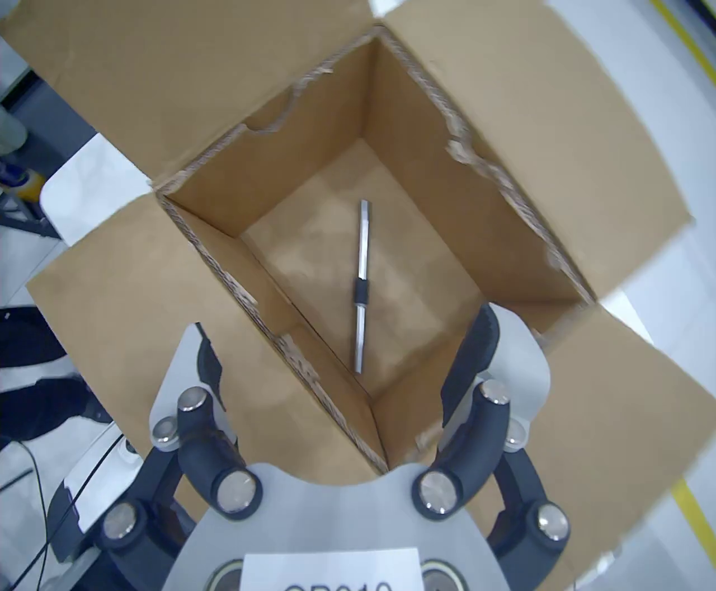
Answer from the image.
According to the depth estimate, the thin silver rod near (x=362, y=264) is 36.0 centimetres from the camera.
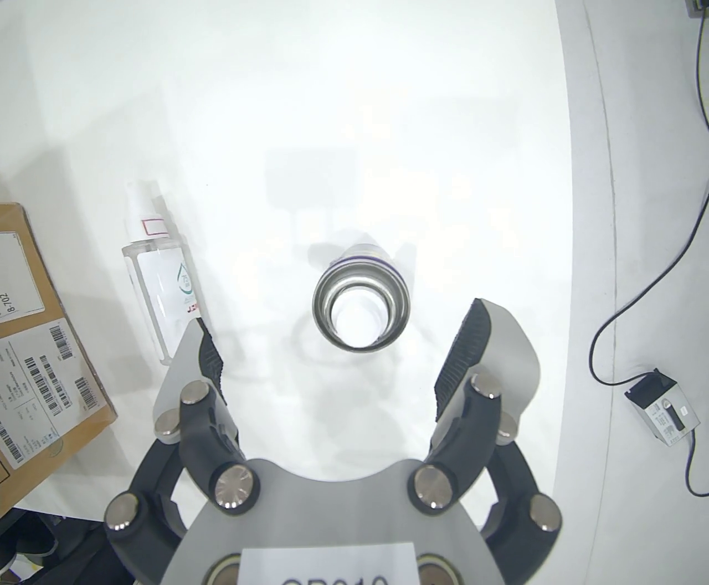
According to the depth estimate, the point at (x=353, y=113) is 18.2 centimetres from the camera.
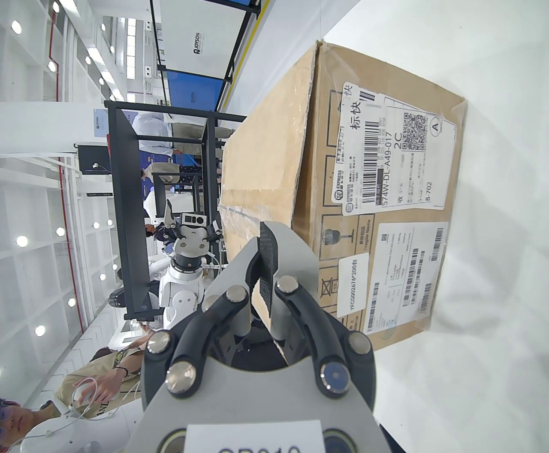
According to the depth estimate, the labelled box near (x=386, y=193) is 15.2 centimetres from the camera.
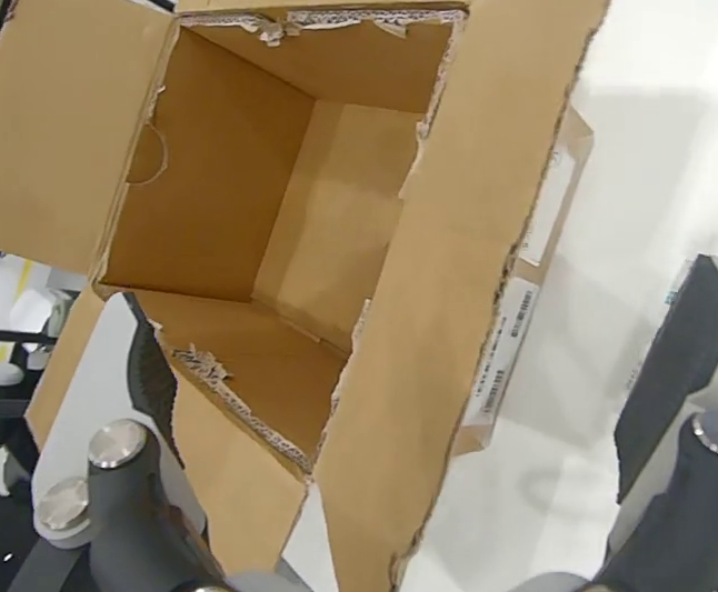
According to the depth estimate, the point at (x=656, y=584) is 6.3 centimetres from the camera.
